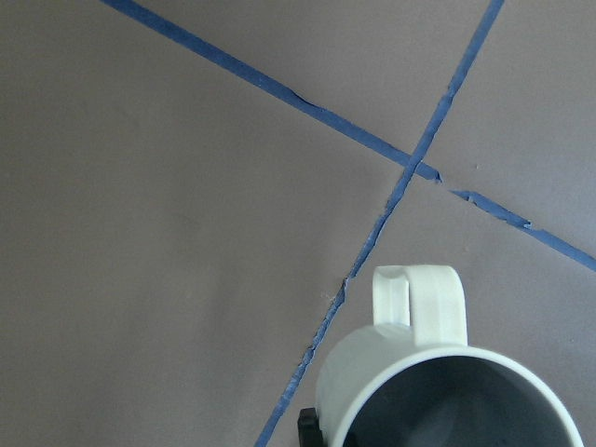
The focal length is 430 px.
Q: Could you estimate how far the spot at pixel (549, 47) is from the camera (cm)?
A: 34.1 cm
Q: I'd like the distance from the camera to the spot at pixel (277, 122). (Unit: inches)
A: 12.5 in
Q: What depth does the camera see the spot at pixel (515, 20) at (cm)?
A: 33.2 cm
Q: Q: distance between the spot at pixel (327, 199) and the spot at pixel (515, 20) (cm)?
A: 19.9 cm
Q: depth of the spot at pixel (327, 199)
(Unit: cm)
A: 33.8 cm
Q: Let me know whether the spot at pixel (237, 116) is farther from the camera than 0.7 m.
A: No
